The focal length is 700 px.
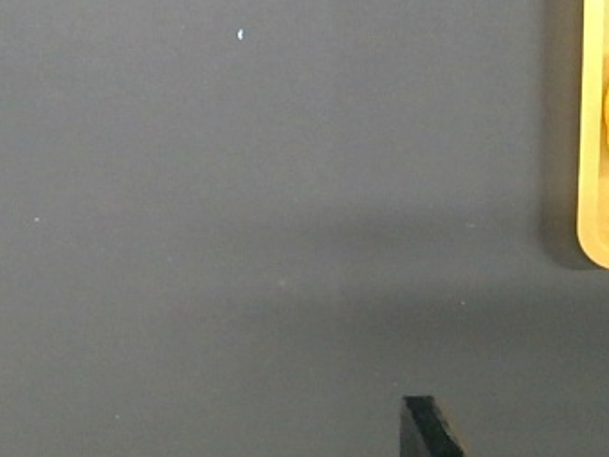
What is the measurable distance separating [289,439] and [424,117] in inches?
11.55

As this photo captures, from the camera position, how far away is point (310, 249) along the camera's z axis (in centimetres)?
56.5

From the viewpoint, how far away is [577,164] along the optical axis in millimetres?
562

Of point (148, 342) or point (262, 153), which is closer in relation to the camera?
point (262, 153)

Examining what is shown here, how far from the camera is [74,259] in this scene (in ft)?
1.820

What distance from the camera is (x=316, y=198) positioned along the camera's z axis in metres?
0.554

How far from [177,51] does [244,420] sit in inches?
12.28

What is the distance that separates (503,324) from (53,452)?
1.301ft

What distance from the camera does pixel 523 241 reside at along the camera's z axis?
22.66 inches

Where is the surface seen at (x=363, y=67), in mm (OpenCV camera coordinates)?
(44, -123, 529)

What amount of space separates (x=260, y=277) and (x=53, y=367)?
191 millimetres

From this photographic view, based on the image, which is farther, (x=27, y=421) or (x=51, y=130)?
(x=27, y=421)

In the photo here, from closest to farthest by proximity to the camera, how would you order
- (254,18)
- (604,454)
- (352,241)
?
(254,18) < (352,241) < (604,454)

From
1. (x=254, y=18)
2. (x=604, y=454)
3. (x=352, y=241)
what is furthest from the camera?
(x=604, y=454)

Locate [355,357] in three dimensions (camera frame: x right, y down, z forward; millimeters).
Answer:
(41, 106, 593)

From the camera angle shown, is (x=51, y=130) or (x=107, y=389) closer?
(x=51, y=130)

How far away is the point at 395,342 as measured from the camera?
59.2cm

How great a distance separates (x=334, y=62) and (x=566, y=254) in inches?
9.58

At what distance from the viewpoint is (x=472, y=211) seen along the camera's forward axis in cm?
56.6

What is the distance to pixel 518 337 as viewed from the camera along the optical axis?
23.52 inches

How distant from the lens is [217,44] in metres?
0.517

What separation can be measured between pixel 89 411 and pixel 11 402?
67 mm

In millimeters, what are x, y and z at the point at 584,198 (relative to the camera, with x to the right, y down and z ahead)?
(209, -23, 542)
